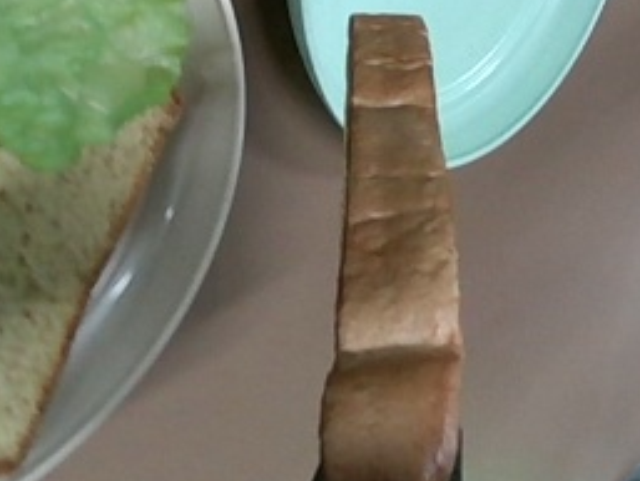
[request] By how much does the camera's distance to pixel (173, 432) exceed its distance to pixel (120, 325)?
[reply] 2.7 inches
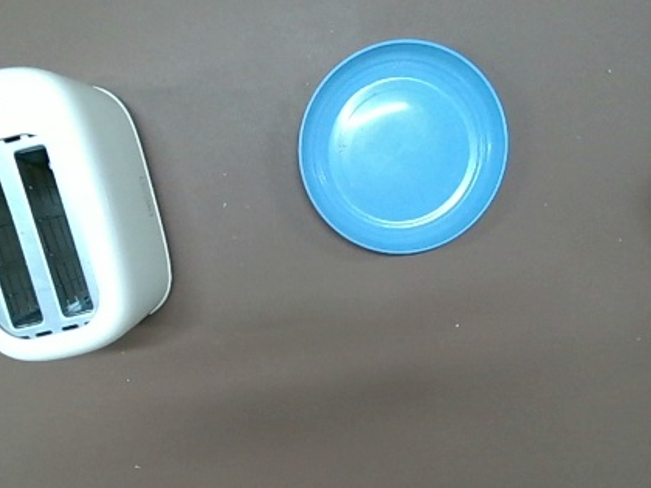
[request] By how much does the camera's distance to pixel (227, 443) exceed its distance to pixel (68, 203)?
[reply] 7.7 inches
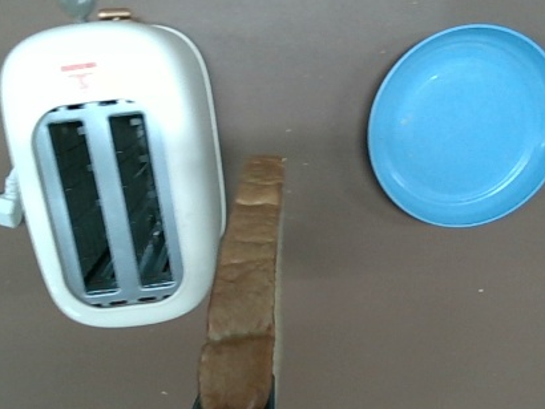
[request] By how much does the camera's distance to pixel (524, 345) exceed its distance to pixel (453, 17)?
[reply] 4.3 inches
